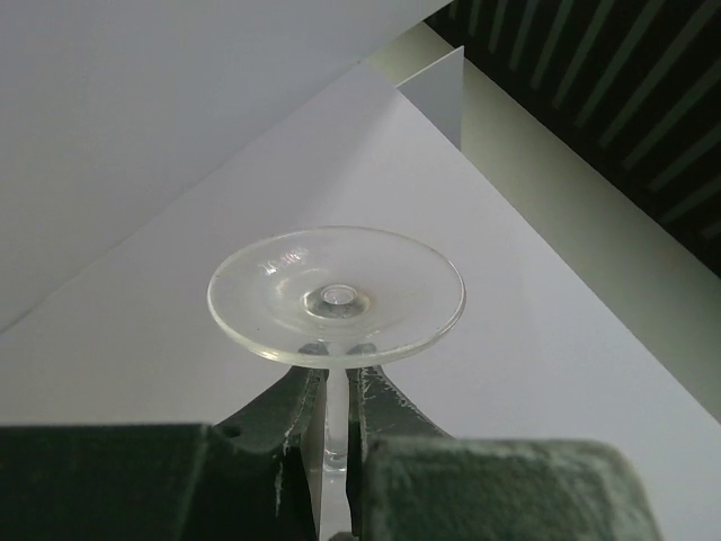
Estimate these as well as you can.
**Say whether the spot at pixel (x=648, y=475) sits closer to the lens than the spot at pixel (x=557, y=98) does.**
yes

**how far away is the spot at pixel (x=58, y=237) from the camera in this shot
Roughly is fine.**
Around 68 cm.

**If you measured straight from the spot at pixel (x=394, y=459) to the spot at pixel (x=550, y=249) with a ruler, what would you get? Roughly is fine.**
Best guess: 76 cm.

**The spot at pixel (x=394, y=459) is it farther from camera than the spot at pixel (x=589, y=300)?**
no

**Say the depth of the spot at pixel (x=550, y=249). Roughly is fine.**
Roughly 72 cm from the viewpoint.

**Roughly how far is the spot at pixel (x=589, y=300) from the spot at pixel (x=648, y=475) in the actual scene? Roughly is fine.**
Roughly 27 cm in a straight line.

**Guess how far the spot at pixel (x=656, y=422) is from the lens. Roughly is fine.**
Its depth is about 65 cm.

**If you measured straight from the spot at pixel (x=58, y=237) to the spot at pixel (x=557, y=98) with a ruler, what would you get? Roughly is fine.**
213 cm or so.

